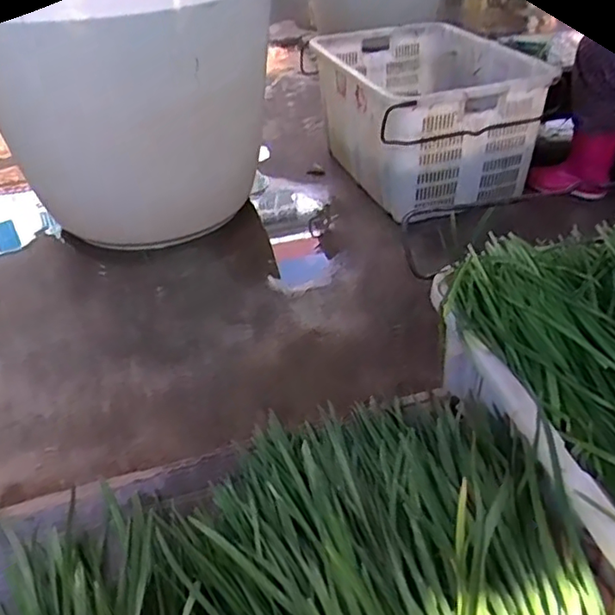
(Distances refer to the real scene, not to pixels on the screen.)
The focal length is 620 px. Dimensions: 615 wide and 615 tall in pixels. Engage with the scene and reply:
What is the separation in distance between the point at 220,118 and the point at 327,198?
51.7cm

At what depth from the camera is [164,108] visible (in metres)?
1.40

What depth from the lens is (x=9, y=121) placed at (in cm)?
149.8

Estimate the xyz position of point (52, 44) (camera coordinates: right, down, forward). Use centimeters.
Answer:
(-55.6, -57.5, 135.0)

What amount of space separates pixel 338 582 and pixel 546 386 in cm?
29.4

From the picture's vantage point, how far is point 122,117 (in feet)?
4.69

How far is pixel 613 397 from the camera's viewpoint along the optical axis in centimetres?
63.2

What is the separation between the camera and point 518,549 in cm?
54.5

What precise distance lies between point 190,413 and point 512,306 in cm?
65.2

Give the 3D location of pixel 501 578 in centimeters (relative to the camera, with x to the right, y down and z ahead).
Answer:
(16.2, 22.6, 51.6)

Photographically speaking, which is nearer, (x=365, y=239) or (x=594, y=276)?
(x=594, y=276)

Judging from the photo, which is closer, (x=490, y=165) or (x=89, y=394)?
(x=89, y=394)

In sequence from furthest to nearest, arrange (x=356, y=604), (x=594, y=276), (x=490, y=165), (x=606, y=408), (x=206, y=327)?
(x=490, y=165)
(x=206, y=327)
(x=594, y=276)
(x=606, y=408)
(x=356, y=604)

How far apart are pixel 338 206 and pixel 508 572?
1417 mm

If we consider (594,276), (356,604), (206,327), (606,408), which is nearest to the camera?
(356,604)

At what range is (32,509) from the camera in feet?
2.19

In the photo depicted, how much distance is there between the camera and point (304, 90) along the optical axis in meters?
2.50

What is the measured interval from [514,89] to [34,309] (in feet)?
3.97

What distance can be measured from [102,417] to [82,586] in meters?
0.63

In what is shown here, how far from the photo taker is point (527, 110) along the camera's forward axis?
1.47 m

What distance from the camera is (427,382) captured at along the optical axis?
1.16 meters

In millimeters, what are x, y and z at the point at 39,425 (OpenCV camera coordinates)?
(-498, 220, 1146)

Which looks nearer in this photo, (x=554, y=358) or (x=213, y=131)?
(x=554, y=358)
